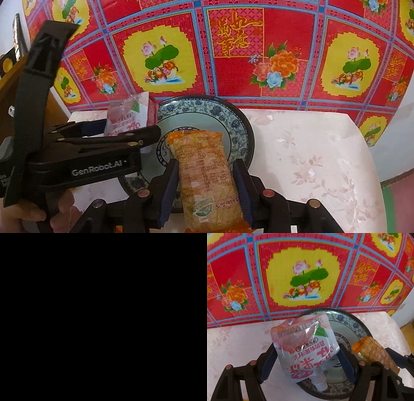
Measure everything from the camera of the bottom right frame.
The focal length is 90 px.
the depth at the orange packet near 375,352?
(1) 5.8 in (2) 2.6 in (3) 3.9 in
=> 3
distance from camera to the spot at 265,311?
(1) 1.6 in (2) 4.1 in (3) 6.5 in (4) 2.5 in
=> 3
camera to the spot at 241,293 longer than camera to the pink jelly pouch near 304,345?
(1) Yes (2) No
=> 1
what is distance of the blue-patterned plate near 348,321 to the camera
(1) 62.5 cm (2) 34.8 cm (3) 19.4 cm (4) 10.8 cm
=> 3
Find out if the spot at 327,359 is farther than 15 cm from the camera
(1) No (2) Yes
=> 1
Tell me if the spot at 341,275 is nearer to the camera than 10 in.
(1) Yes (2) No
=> 1
